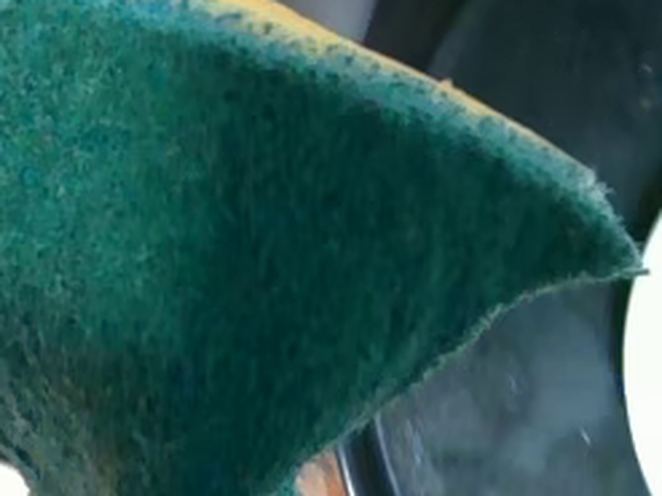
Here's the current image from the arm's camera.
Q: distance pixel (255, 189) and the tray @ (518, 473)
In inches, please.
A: 10
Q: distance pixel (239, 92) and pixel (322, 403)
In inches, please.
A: 1
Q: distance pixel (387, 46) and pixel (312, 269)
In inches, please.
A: 8
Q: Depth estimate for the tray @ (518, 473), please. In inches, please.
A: 12
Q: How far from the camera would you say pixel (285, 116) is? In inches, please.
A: 3
